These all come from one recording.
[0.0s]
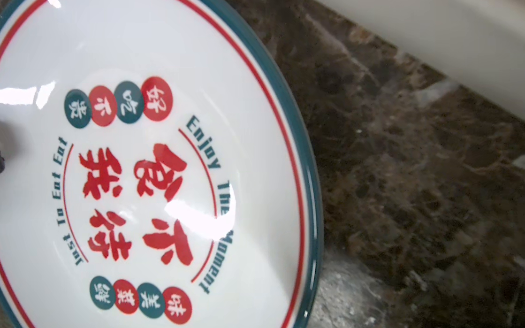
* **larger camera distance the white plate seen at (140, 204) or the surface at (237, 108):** The white plate seen at (140, 204).
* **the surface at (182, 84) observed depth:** 13.5 cm.
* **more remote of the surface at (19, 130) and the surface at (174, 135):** The surface at (19, 130).
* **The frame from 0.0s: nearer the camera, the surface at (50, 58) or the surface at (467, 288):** The surface at (467, 288).
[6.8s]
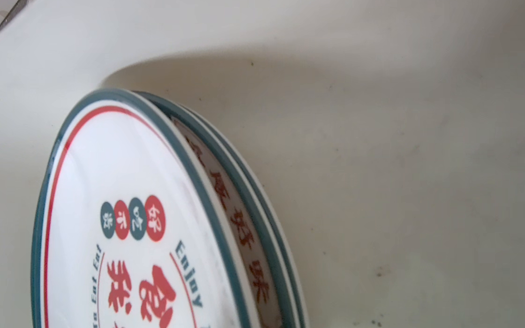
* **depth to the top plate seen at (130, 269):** 14.7 cm.
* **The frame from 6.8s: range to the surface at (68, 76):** 14.5 cm.
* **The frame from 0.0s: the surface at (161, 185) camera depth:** 14.7 cm.
